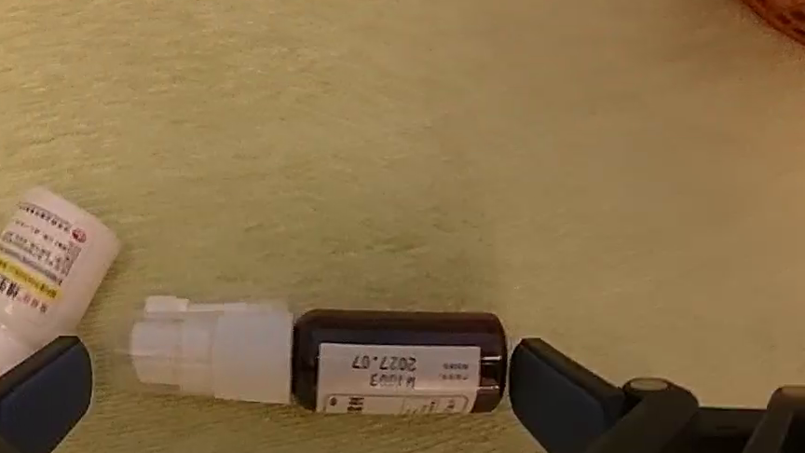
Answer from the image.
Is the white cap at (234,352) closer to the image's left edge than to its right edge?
Yes
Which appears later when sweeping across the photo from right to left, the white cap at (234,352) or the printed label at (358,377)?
The white cap
